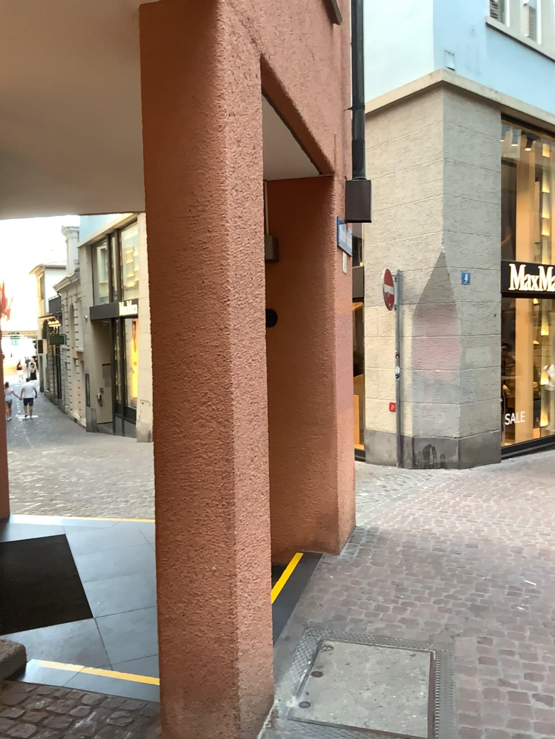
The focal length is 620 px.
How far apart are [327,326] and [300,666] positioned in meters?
2.28

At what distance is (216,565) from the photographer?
213 cm

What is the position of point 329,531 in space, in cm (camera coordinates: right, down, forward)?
(39, 125, 452)

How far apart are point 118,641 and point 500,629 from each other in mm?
2081

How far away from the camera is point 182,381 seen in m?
2.07

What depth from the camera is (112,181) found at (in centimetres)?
436

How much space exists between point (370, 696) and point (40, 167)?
11.7 ft

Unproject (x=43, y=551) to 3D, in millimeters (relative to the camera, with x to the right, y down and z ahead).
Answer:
(-1777, 1451, 4707)

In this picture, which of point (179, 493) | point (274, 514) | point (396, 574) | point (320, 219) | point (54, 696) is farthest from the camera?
point (274, 514)

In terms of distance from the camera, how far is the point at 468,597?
370 cm

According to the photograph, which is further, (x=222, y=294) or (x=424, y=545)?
(x=424, y=545)

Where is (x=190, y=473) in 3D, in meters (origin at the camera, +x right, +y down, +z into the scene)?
(-0.29, 0.38, 2.09)

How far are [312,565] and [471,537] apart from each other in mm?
1532

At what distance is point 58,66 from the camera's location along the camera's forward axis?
8.14 feet

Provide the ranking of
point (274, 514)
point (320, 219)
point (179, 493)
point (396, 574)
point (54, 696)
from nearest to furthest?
point (179, 493) < point (54, 696) < point (396, 574) < point (320, 219) < point (274, 514)

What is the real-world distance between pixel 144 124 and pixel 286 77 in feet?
4.07

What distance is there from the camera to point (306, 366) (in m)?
4.46

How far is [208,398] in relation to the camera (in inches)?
82.8

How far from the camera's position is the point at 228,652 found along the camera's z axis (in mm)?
2121

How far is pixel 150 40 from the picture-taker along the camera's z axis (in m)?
2.03

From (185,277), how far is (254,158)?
0.56 metres

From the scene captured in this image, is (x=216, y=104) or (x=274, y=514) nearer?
(x=216, y=104)

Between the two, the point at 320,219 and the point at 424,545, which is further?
the point at 424,545
